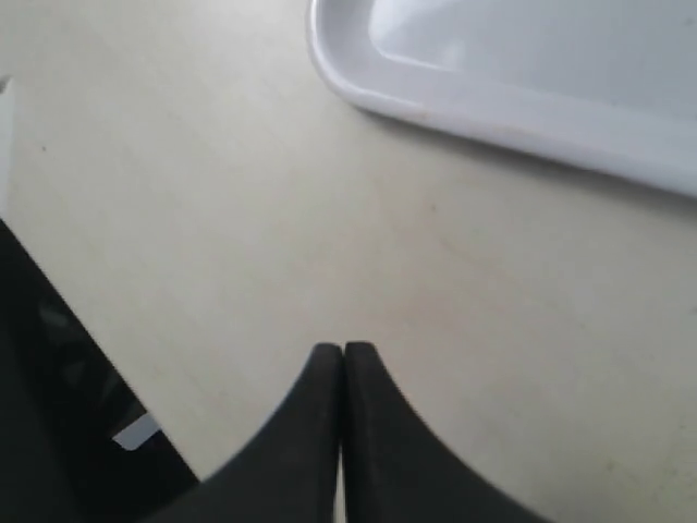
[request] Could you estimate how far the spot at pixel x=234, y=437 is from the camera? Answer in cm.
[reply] 20.1cm
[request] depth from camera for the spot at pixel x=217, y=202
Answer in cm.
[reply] 20.9cm
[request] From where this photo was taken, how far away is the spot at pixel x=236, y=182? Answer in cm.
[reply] 20.5cm
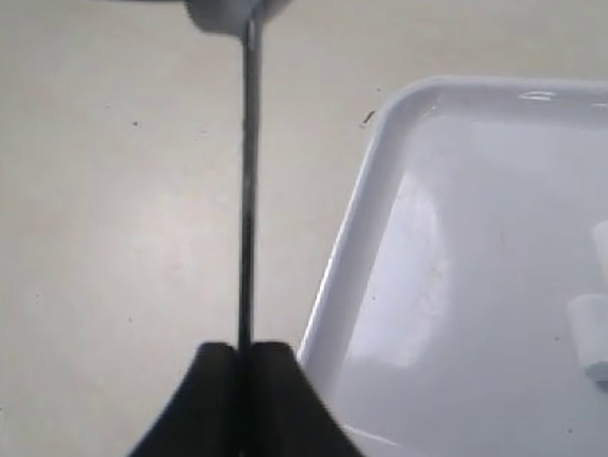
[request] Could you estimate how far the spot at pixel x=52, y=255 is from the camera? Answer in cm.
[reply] 41.3cm
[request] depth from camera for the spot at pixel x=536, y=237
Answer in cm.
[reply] 31.3cm
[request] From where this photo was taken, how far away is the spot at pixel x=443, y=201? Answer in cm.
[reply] 33.6cm
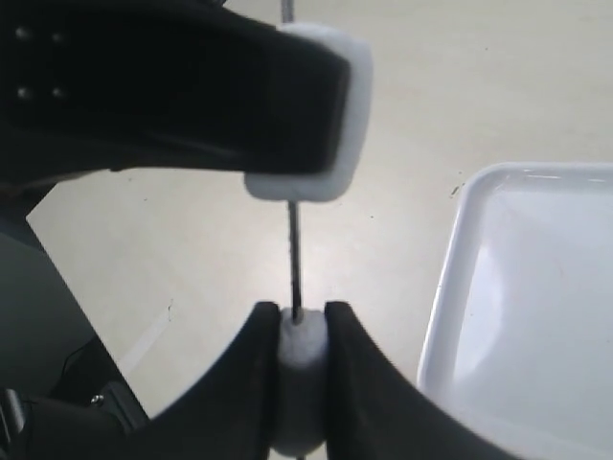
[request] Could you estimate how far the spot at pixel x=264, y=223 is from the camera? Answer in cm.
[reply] 45.7cm
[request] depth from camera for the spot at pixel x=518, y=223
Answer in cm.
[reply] 33.4cm
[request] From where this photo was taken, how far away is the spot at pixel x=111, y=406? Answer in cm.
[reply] 39.3cm
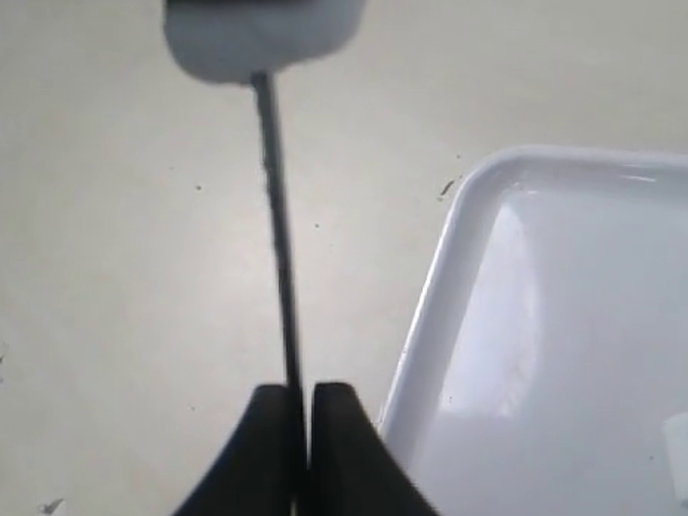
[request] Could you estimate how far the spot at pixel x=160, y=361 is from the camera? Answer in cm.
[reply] 34.9cm
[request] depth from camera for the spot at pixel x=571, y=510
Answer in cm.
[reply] 25.3cm
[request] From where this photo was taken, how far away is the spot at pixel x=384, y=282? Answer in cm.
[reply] 31.3cm
